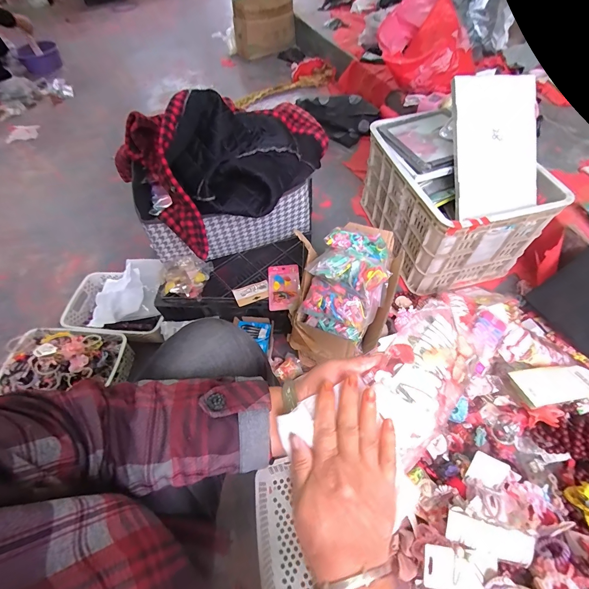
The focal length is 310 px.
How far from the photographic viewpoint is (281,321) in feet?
2.747

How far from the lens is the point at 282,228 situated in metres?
0.817

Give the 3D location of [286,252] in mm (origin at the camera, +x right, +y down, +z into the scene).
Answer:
(-22, -117, 863)

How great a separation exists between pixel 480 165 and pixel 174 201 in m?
0.757

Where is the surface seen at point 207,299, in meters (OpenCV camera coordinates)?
(-0.219, 0.013, 0.775)

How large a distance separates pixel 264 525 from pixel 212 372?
0.484 metres

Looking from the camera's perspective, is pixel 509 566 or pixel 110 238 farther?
pixel 110 238

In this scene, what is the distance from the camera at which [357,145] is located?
1.402 m

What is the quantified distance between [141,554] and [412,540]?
2.019 feet

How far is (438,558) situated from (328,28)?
2.275m

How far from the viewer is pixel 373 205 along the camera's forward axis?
1111 mm

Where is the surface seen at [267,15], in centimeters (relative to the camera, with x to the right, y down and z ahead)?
(-14.6, -153.1, 168.6)

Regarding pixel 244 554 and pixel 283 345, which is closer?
pixel 244 554

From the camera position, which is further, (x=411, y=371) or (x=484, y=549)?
(x=484, y=549)

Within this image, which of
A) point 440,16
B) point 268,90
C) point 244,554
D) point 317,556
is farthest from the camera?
point 268,90

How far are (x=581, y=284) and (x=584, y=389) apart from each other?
28.5cm

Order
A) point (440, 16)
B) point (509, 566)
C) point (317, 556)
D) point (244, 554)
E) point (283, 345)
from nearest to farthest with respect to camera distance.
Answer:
point (317, 556), point (509, 566), point (244, 554), point (283, 345), point (440, 16)

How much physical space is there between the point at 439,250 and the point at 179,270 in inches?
26.36

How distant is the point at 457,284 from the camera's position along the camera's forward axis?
972mm

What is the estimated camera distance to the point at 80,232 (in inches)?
53.12

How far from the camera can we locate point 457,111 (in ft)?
2.530

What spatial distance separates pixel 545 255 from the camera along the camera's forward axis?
2.988 ft

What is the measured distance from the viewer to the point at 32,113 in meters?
1.934
